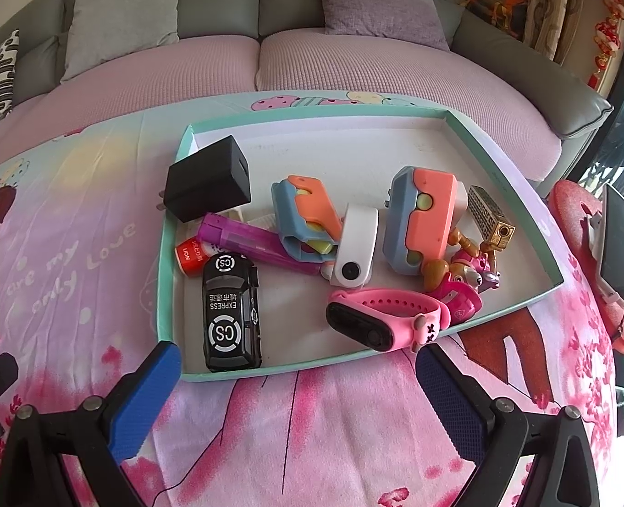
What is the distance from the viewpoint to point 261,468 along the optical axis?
0.12m

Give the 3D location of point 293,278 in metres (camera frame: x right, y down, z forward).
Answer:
(-0.012, 0.017, 0.184)

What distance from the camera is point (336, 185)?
23.0cm

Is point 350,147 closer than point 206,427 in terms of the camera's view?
No

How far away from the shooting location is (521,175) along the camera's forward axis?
28.1 cm

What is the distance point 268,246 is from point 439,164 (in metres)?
0.20

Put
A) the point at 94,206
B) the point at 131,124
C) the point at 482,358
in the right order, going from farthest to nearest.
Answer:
the point at 131,124, the point at 94,206, the point at 482,358

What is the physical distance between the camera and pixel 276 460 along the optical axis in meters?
0.12

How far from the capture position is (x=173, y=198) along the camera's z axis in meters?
0.16

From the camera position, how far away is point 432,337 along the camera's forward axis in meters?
0.12

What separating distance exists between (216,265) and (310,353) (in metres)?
0.08

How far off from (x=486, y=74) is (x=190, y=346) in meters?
0.91

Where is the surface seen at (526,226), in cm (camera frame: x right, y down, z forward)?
(19.3, -2.5, 19.9)

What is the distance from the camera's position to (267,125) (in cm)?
25.9

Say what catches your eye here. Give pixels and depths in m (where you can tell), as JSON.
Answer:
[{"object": "pink wristband watch", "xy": [387, 311]}, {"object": "purple tube", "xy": [245, 238], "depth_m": 0.168}, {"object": "shallow teal tray", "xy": [512, 198], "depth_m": 0.212}, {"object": "black toy car", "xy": [230, 311], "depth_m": 0.139}, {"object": "black charger plug", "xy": [208, 179], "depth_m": 0.152}]

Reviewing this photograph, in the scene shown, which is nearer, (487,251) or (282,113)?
(487,251)

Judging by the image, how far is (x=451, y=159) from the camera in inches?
10.46

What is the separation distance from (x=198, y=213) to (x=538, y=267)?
274 mm
